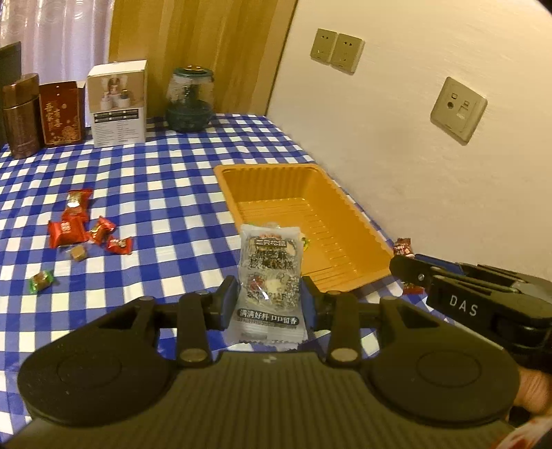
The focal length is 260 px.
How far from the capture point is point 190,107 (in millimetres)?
570

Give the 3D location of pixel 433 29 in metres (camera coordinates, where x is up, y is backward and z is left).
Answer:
(0.338, -0.291, -0.296)

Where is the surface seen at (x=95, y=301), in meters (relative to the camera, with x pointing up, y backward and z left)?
(-0.105, -0.262, 0.220)

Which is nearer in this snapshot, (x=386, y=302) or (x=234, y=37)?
(x=386, y=302)

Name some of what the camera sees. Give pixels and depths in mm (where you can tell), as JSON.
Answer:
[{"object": "red box", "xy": [62, 115], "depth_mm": 421}, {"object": "clear snack packet", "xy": [270, 272]}, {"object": "white box", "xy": [117, 103], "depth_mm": 453}, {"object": "glass jar", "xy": [189, 100]}, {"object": "orange tray", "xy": [348, 221], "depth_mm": 421}, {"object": "brown canister", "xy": [20, 117]}]

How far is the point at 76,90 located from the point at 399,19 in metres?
0.700

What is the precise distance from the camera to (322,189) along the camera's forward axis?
0.477 m

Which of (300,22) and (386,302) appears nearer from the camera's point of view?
(386,302)

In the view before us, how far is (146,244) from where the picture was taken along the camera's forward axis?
13.77 inches

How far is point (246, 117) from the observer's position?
0.774 m

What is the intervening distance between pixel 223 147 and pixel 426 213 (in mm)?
472

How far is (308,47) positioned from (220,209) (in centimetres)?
50.9

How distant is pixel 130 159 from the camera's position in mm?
492

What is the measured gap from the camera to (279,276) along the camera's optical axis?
0.149m

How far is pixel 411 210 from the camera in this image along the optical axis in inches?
17.13

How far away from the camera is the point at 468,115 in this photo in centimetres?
29.3

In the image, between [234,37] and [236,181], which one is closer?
[236,181]

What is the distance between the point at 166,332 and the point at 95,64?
1.464 meters
